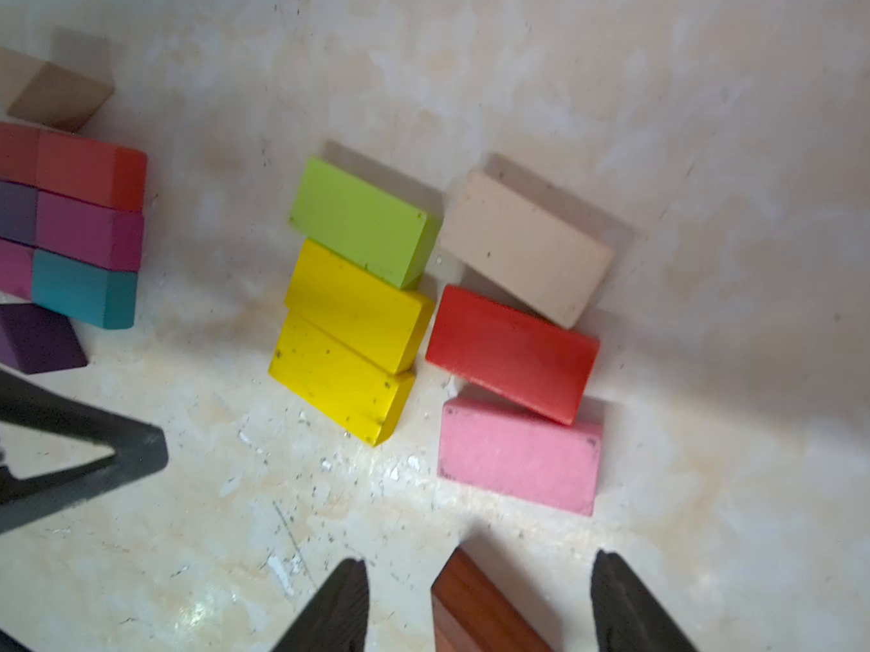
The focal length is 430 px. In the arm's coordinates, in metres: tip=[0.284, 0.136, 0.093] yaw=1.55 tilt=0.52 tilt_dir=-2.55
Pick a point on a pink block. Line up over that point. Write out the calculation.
Pink block: pixel (503, 451)
Where the gripper would land: (539, 473)
Offset right in the image ≈ -0.013 m
Offset up in the image ≈ 0.006 m
Image right, in the arm's axes = (cos(yaw), sin(yaw)) = (cos(1.55), sin(1.55)) = (0.021, 1.000)
Image up, in the arm's axes = (-sin(yaw), cos(yaw)) = (-1.000, 0.021)
Move = offset right · image right + offset up · image up = -0.013 · (0.021, 1.000) + 0.006 · (-1.000, 0.021) = (-0.006, -0.013) m
Goal = tip + move = (0.284, 0.136) + (-0.006, -0.013) = (0.278, 0.123) m
Distance to move = √((-0.006)² + (-0.013)²) = 0.014 m
Already lined up (within 0.02 m)? 0.014 < 0.02, so yes
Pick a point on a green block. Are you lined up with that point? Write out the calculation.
Green block: pixel (349, 215)
Where the gripper would land: (539, 473)
Offset right in the image ≈ -0.078 m
Offset up in the image ≈ 0.092 m
Image right, in the arm's axes = (cos(yaw), sin(yaw)) = (cos(1.55), sin(1.55)) = (0.021, 1.000)
Image up, in the arm's axes = (-sin(yaw), cos(yaw)) = (-1.000, 0.021)
Move = offset right · image right + offset up · image up = -0.078 · (0.021, 1.000) + 0.092 · (-1.000, 0.021) = (-0.094, -0.076) m
Goal = tip + move = (0.284, 0.136) + (-0.094, -0.076) = (0.190, 0.060) m
Distance to move = √((-0.094)² + (-0.076)²) = 0.121 m
Lined up (within 0.02 m)? 0.121 ≥ 0.02, so no
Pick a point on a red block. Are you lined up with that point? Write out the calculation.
Red block: pixel (516, 355)
Where the gripper would land: (539, 473)
Offset right in the image ≈ -0.009 m
Offset up in the image ≈ 0.041 m
Image right, in the arm's axes = (cos(yaw), sin(yaw)) = (cos(1.55), sin(1.55)) = (0.021, 1.000)
Image up, in the arm's axes = (-sin(yaw), cos(yaw)) = (-1.000, 0.021)
Move = offset right · image right + offset up · image up = -0.009 · (0.021, 1.000) + 0.041 · (-1.000, 0.021) = (-0.041, -0.008) m
Goal = tip + move = (0.284, 0.136) + (-0.041, -0.008) = (0.243, 0.128) m
Distance to move = √((-0.041)² + (-0.008)²) = 0.042 m
Lined up (within 0.02 m)? 0.042 ≥ 0.02, so no
